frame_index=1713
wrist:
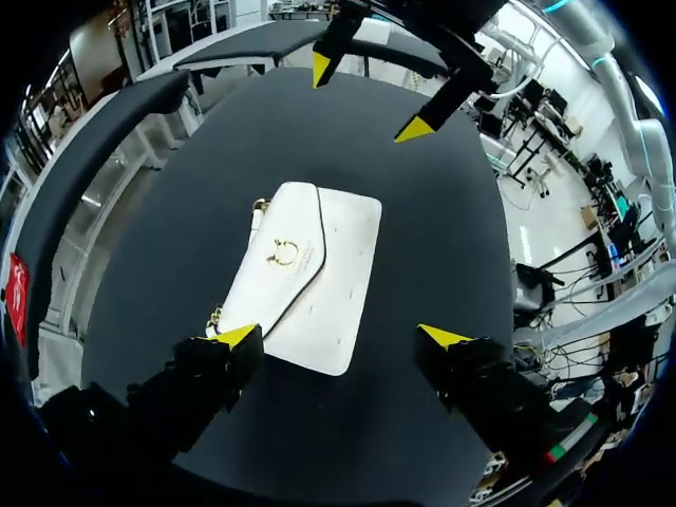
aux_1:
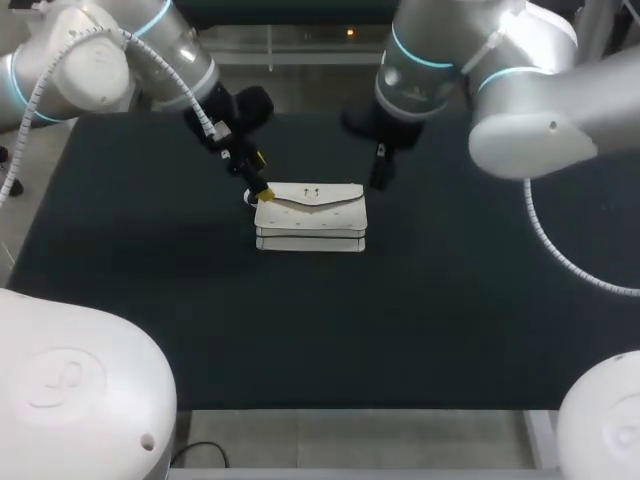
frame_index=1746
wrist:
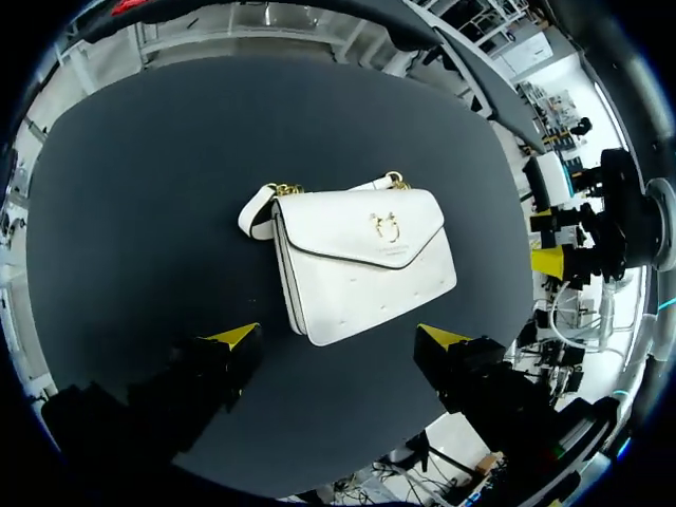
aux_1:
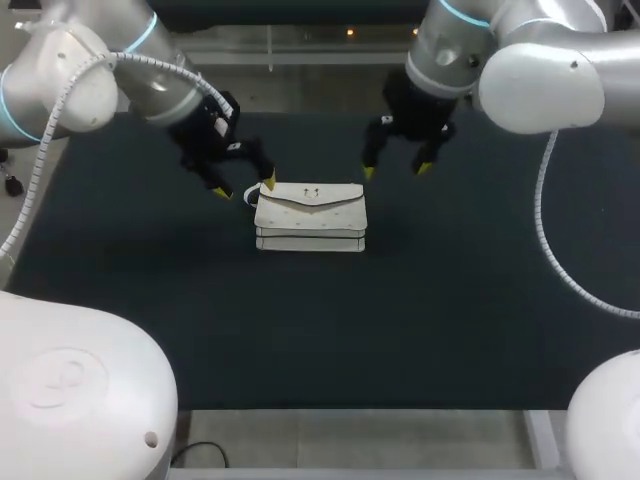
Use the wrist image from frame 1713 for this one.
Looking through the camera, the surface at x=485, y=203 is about 38.0 centimeters away.
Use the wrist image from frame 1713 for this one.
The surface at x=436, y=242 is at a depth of 32.2 centimeters.
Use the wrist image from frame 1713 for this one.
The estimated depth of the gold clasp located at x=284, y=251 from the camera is 22.1 centimeters.
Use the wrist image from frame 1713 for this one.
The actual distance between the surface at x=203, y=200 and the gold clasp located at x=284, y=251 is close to 20.0 centimeters.
